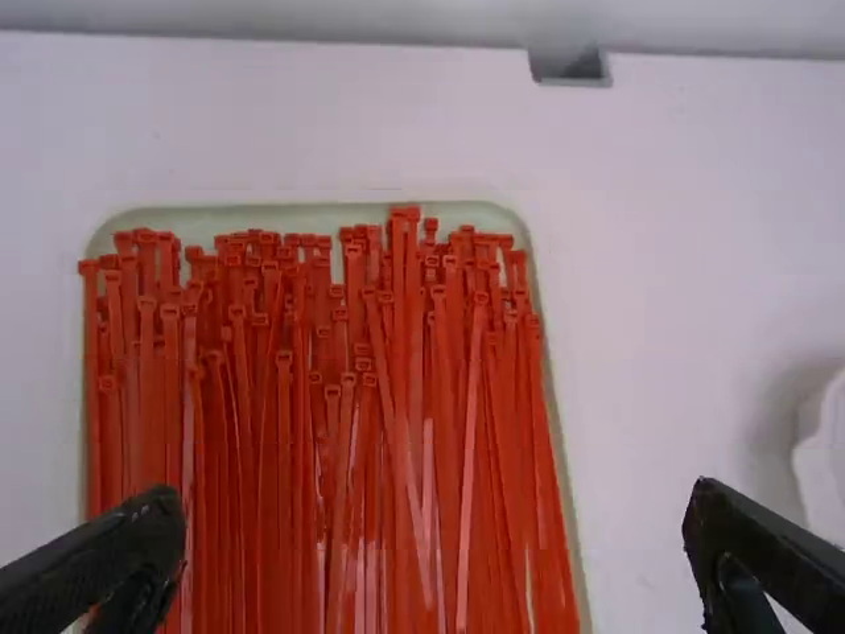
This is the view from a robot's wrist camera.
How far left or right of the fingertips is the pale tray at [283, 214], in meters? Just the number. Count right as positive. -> -0.092
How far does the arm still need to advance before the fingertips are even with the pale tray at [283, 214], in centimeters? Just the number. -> 23.9
